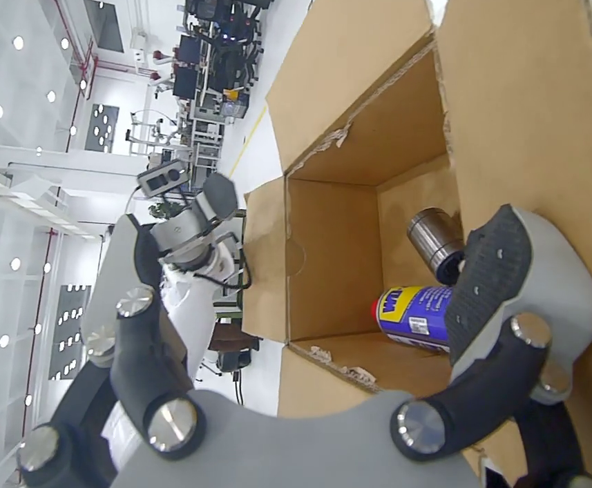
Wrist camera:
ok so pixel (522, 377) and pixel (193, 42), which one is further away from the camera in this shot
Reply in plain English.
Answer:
Pixel (193, 42) sits farther back.
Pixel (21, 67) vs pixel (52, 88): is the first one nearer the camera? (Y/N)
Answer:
Y
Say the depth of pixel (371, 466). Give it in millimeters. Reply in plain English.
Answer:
Roughly 57 millimeters.
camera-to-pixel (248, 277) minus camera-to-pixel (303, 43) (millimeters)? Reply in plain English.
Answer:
Pixel (248, 277) sits 230 millimeters further back.
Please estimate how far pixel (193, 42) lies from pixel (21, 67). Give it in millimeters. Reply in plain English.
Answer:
About 3058 millimeters, straight-line.
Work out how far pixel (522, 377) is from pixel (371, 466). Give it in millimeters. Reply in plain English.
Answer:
That's roughly 34 millimeters.
